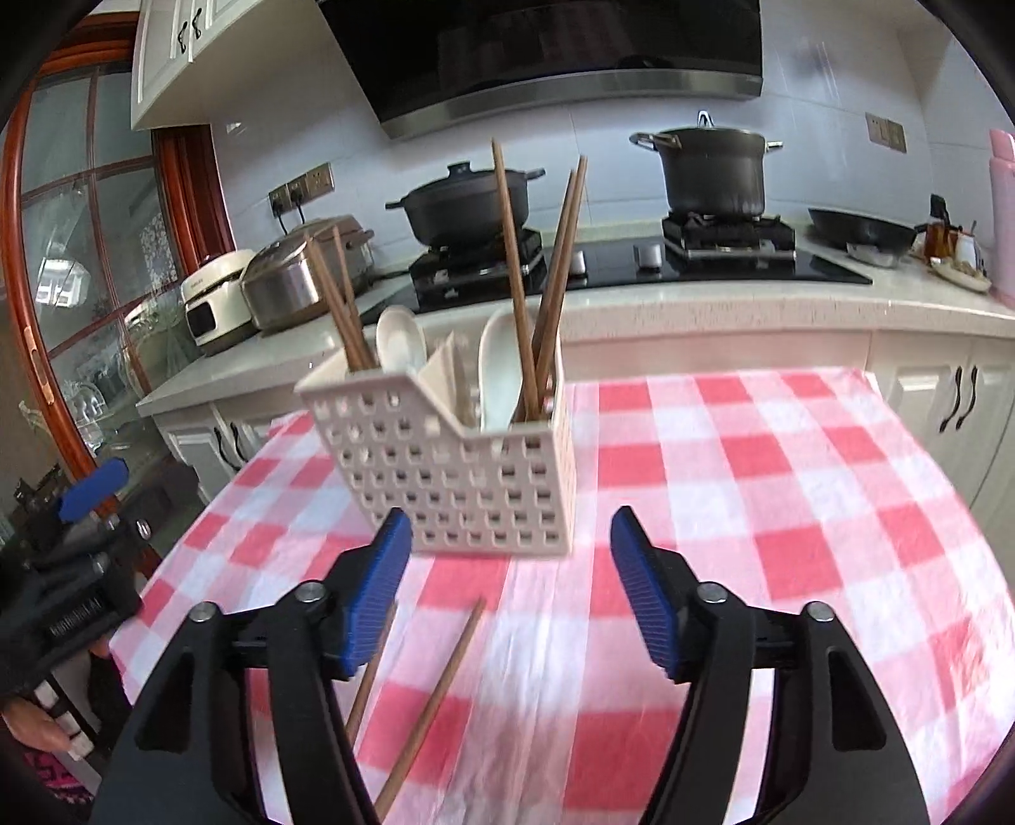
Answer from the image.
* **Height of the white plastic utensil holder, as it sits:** 5.7 inches.
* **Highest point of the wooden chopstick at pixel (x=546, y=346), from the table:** 7.8 inches.
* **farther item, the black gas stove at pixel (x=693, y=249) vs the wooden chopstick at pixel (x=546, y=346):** The black gas stove.
